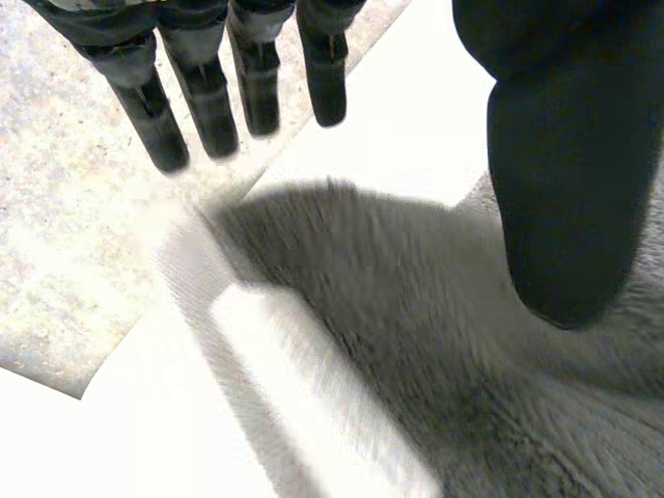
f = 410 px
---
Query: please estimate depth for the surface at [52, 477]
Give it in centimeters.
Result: 40.9 centimetres
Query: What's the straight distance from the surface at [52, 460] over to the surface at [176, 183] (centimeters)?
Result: 34.1 centimetres
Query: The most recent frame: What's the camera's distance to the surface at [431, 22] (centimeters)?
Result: 48.7 centimetres
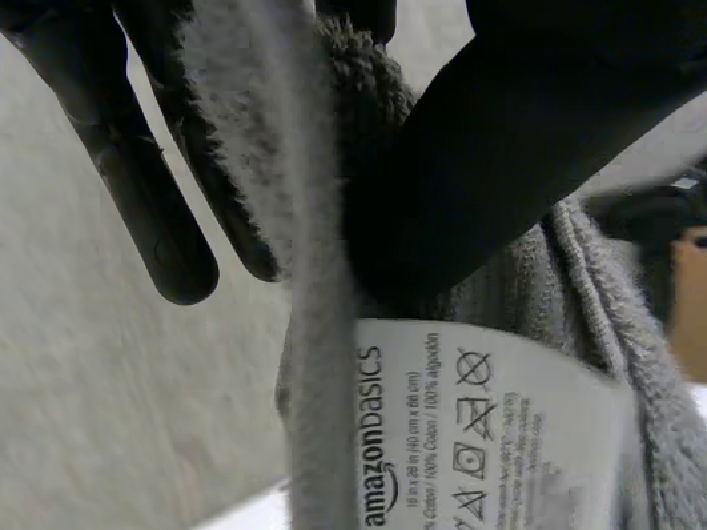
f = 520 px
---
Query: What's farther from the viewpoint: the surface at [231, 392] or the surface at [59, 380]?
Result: the surface at [231, 392]
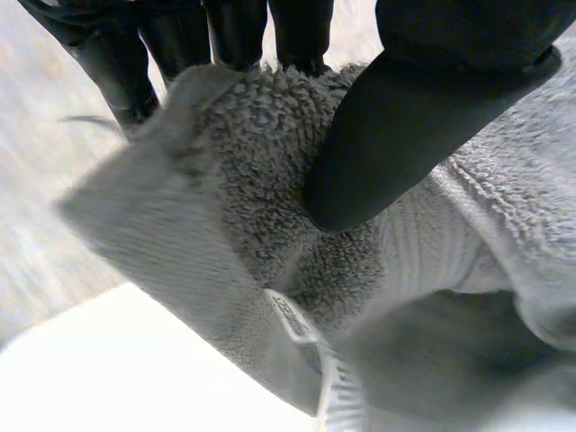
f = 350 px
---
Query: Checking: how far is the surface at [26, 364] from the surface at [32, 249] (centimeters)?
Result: 19.2 centimetres
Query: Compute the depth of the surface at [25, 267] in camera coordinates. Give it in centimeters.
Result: 62.1 centimetres
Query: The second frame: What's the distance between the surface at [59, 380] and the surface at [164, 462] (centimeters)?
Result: 17.2 centimetres
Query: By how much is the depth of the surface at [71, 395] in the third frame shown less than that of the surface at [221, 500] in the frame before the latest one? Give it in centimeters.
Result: 26.1 centimetres
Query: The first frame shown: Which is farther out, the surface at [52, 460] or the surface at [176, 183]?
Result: the surface at [176, 183]
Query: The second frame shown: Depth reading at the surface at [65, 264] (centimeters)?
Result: 62.4 centimetres
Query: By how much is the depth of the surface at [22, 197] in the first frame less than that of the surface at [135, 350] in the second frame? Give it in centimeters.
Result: 19.2 centimetres
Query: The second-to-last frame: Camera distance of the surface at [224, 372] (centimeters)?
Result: 72.3 centimetres
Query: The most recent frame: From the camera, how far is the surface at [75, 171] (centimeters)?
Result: 61.5 centimetres
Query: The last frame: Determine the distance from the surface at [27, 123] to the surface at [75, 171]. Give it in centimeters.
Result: 9.9 centimetres
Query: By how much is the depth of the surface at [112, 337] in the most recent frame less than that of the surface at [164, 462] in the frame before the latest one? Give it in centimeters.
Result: 12.9 centimetres
